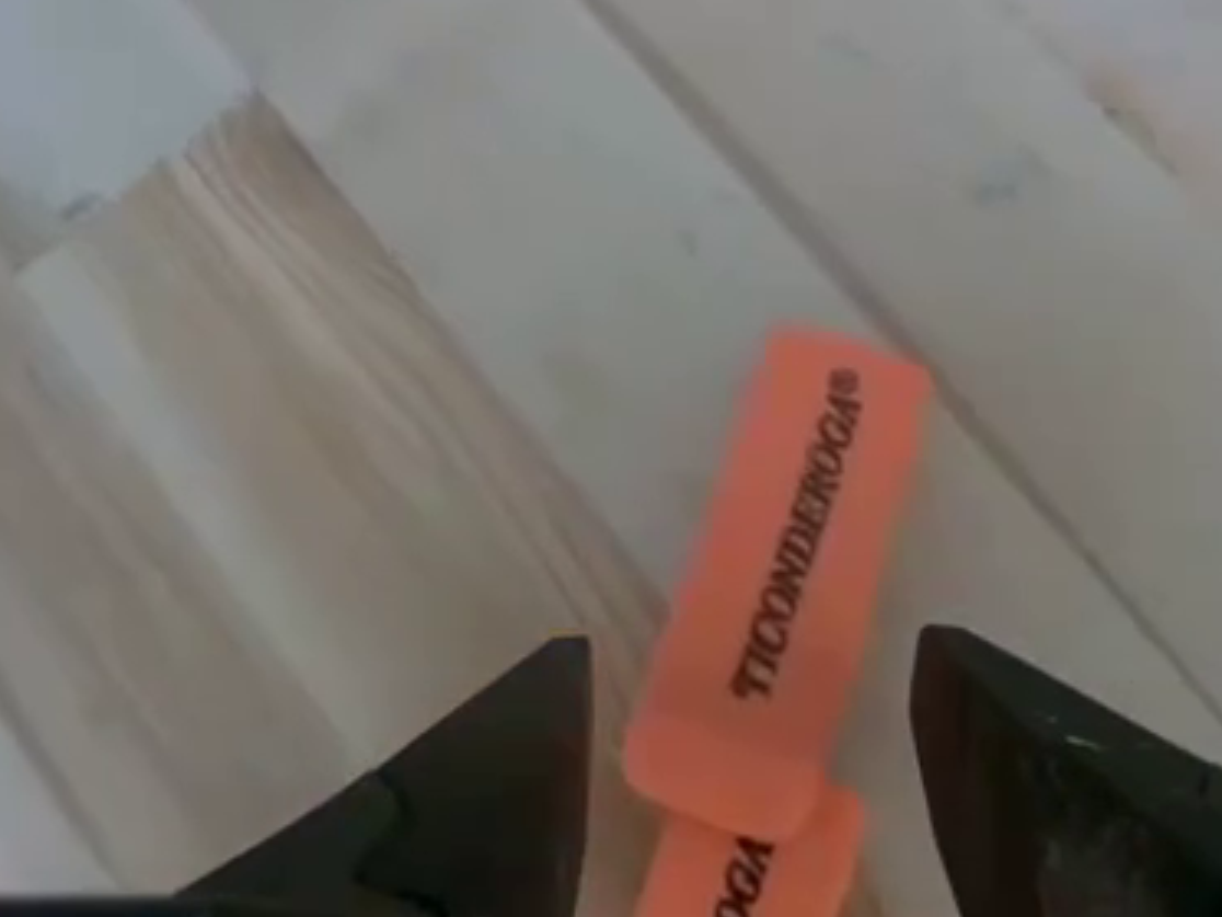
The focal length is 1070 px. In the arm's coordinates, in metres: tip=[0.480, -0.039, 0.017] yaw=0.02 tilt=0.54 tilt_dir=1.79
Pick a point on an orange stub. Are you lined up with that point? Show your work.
Orange stub: at (767, 635)
Where the gripper would land: (767, 680)
Gap right in the image ≈ 0.000 m
Gap up in the image ≈ 0.004 m
Image right, in the arm's axes = (cos(yaw), sin(yaw)) = (cos(0.02), sin(0.02)) = (1.000, 0.020)
Image up, in the arm's axes = (-sin(yaw), cos(yaw)) = (-0.020, 1.000)
Move = gap right × image right + gap up × image up = 0.000 × (1.000, 0.020) + 0.004 × (-0.020, 1.000) = (0.000, 0.004) m
Target = tip + move = (0.480, -0.039) + (0.000, 0.004) = (0.480, -0.035) m
Length of the move = √(0.000² + 0.004²) = 0.004 m
Lined up (within 0.02 m)? 0.004 < 0.02, so yes
